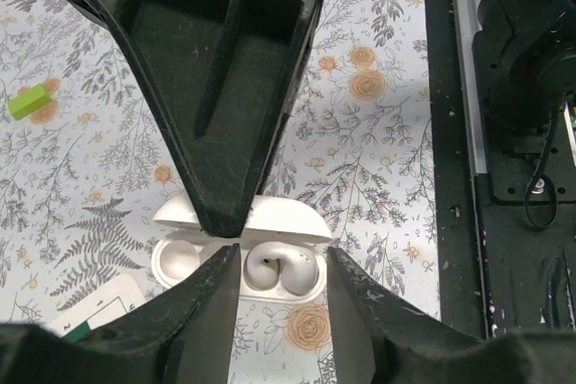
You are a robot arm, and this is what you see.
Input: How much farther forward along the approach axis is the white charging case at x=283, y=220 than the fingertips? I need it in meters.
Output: 0.010 meters forward.
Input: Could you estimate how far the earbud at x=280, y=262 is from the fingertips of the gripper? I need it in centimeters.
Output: The gap is 1.1 centimeters.
